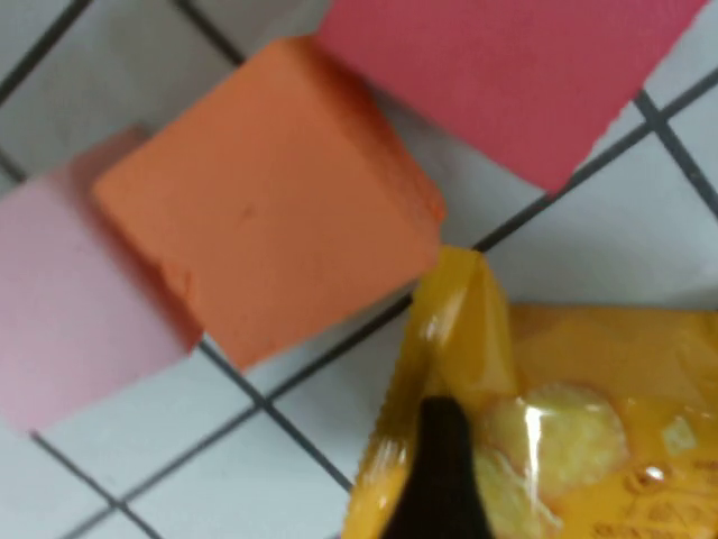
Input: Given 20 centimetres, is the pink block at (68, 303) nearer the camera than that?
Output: yes
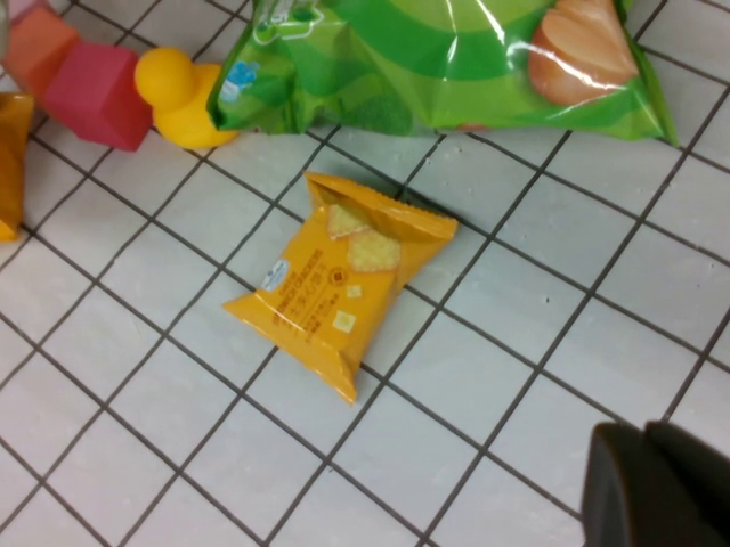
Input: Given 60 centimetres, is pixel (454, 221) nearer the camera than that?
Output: yes
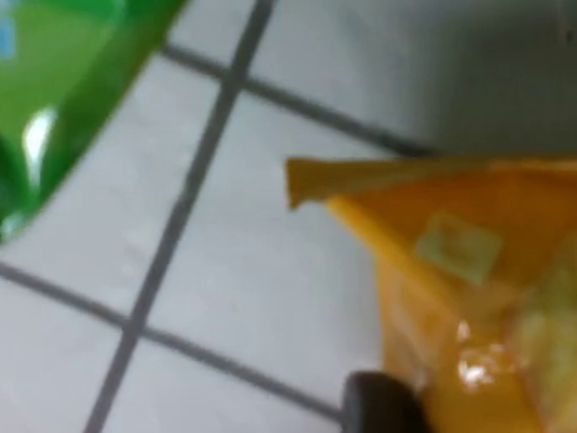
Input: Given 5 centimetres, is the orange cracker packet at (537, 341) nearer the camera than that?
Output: no
